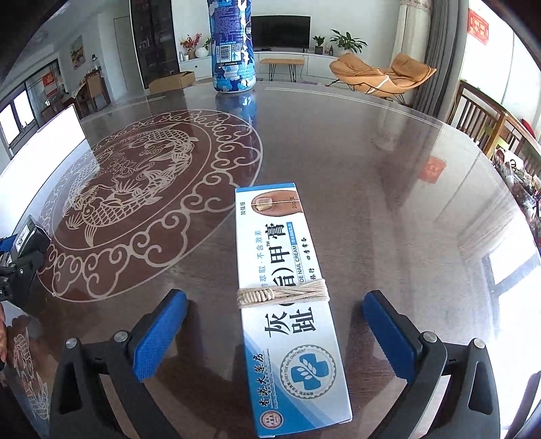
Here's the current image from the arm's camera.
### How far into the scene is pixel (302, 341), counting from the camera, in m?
0.078

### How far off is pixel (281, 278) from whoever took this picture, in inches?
3.8

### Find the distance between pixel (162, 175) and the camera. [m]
0.178

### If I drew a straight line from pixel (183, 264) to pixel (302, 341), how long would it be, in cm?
8.7

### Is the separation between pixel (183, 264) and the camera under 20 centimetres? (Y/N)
Y

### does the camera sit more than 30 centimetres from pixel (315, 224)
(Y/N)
N

